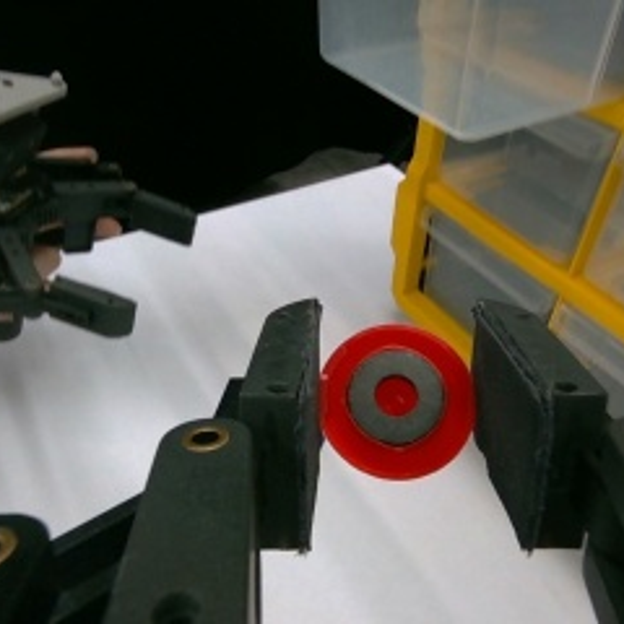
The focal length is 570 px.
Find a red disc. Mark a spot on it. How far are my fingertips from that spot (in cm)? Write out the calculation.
Where the fingertips would meet: at (394, 344), depth ≈ 11.2 cm
Red disc: at (386, 461), depth ≈ 9.8 cm
Forward = object depth - fingertip depth = 9.8 - 11.2 = -1.4 cm
Right of the fingertips ≈ -0.3 cm
Down from the fingertips ≈ 1.9 cm
Distance = √(forward² + right² + down²) = √((-1.4)² + (-0.3)² + 1.9²) = 2.4 cm
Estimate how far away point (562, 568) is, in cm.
30.5
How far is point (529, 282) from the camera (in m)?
0.330
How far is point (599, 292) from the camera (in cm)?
29.7
